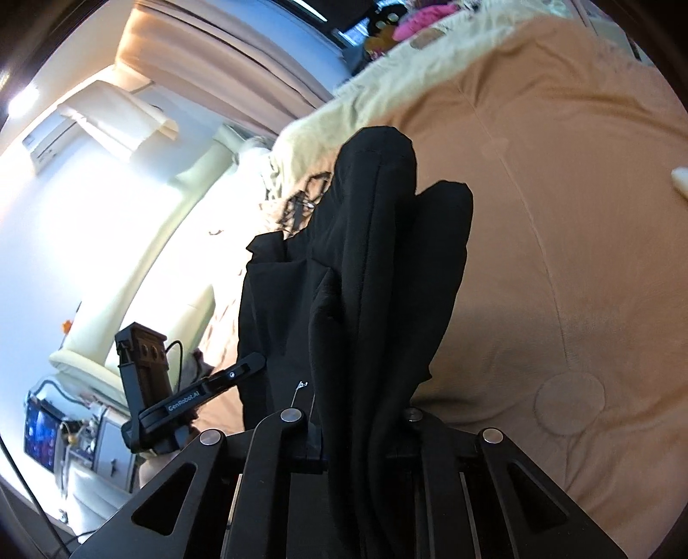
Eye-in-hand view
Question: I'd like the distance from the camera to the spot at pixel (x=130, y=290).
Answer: 970 mm

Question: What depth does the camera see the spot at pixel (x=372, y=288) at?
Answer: 74 mm

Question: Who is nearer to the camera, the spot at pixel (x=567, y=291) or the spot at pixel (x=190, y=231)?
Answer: the spot at pixel (x=567, y=291)

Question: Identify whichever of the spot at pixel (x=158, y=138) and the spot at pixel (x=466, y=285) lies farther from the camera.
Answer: the spot at pixel (x=158, y=138)

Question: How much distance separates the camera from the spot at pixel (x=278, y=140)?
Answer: 1079 mm

